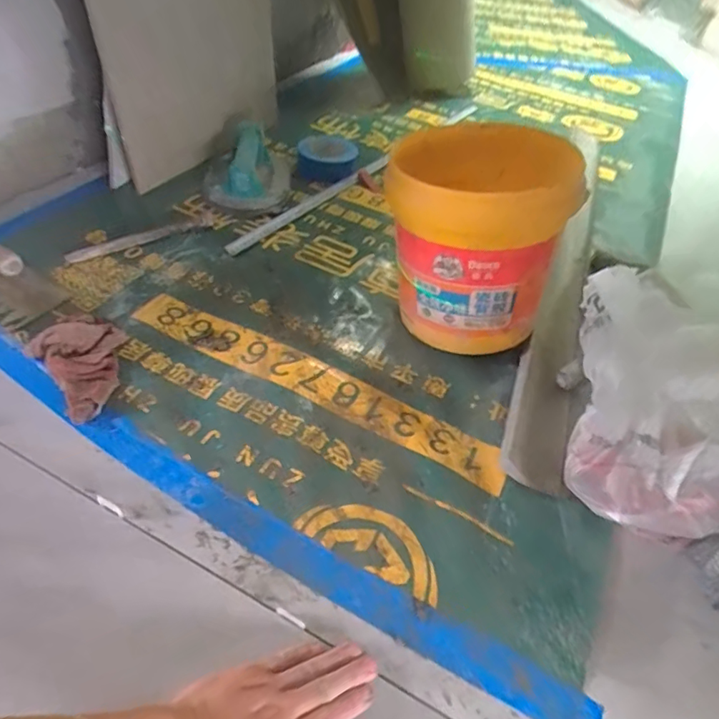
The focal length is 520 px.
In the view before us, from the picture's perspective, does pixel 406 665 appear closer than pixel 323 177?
Yes

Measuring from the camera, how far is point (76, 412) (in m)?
0.617

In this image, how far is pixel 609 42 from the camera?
2.248 m

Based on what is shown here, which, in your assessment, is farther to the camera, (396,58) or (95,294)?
(396,58)

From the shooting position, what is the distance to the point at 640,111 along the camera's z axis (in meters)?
1.666

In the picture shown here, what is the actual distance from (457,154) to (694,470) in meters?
0.502

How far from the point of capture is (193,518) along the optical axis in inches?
21.87

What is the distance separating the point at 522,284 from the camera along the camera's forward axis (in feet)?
2.200

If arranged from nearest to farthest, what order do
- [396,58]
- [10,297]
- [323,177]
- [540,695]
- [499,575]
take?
1. [540,695]
2. [499,575]
3. [10,297]
4. [323,177]
5. [396,58]

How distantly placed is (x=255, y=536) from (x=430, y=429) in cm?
24.8

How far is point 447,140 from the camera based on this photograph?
0.728 m

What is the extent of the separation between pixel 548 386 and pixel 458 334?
145 mm

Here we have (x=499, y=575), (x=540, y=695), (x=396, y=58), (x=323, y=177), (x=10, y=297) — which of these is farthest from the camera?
(x=396, y=58)

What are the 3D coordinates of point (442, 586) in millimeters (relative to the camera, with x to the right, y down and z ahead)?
(85, 232, 534)

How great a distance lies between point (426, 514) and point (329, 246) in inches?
21.00

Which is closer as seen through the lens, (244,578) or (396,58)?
(244,578)

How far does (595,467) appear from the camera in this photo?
0.590 meters

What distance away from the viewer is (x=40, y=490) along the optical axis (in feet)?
1.797

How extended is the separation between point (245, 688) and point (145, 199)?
0.851 m

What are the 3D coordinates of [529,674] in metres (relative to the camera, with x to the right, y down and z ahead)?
(0.157, 0.292, 0.484)

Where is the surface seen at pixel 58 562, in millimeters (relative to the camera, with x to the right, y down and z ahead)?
(-291, 197, 506)

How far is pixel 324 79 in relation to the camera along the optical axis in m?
1.361

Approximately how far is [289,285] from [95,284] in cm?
29.1
